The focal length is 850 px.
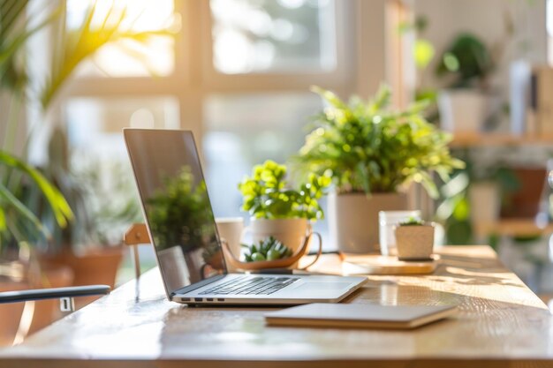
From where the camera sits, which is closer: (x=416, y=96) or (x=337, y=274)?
(x=337, y=274)

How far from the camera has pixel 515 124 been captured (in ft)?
11.7

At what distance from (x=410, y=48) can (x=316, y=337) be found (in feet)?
9.72

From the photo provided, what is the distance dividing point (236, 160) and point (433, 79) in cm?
98

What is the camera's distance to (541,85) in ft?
11.3

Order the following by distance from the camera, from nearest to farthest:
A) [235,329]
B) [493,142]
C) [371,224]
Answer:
[235,329]
[371,224]
[493,142]

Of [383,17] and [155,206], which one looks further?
[383,17]

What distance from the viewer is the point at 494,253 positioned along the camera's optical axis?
2141 mm

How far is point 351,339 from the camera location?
1.02 m

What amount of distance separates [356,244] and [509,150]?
6.22ft

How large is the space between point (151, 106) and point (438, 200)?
1383mm

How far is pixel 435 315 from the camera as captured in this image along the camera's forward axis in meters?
1.13

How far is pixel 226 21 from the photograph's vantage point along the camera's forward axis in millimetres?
3930

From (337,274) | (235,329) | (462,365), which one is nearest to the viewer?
(462,365)

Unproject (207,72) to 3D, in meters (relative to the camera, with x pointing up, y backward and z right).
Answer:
(0.51, -3.90, -0.32)

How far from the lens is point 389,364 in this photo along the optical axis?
0.92 metres

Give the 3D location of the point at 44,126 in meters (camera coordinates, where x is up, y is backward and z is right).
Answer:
(0.27, -3.96, -1.08)

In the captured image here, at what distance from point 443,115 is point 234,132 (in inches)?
38.5

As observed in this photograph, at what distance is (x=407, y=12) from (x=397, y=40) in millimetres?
145

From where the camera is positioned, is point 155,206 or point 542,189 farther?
point 542,189

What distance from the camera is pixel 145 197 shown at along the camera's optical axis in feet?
4.56

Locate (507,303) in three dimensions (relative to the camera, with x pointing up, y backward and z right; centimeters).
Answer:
(-19, -132, 36)

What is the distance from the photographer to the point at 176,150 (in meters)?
1.62
